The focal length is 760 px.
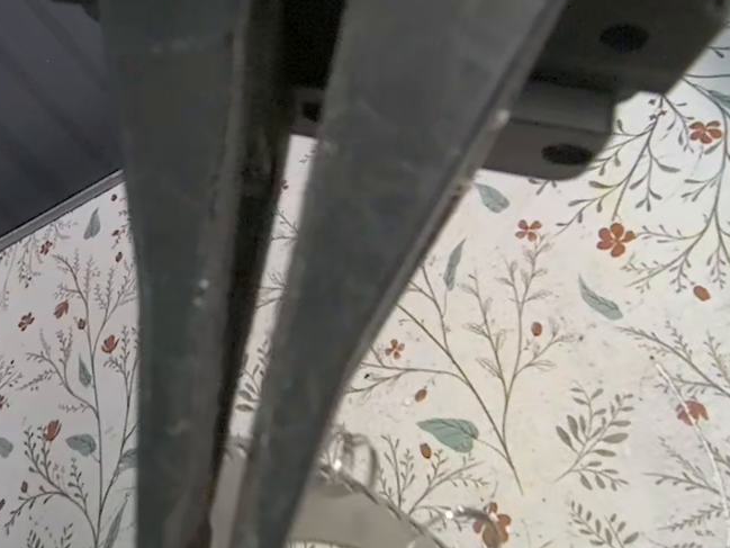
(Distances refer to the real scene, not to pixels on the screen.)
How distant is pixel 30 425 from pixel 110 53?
54.5cm

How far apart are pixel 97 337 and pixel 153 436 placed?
1.731 feet

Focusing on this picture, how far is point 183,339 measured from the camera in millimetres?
84

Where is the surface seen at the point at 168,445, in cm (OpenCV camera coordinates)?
(-2.3, 1.8, 8.5)

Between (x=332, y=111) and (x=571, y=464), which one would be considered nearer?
(x=332, y=111)

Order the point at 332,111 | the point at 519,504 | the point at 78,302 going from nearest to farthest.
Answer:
the point at 332,111
the point at 519,504
the point at 78,302

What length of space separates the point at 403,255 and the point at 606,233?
408mm

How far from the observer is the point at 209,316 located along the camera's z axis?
8.4 centimetres

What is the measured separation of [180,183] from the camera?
0.082 metres

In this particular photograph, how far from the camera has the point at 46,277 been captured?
638 millimetres

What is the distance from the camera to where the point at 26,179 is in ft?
2.371

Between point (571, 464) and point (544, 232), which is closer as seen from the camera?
point (571, 464)

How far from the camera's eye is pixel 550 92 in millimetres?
128

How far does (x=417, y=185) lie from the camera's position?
8.2 cm

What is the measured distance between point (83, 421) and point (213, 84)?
1.678ft

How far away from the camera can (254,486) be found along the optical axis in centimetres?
8.6

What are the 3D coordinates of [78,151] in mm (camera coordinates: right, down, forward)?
(-289, -115, 715)

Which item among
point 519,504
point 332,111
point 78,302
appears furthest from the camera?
point 78,302

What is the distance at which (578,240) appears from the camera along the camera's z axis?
474 mm

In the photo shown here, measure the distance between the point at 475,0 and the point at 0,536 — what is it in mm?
551

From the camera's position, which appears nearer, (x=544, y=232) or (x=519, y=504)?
(x=519, y=504)

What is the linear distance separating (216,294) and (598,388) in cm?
37.0

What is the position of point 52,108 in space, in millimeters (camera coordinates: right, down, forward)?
(-298, -147, 671)
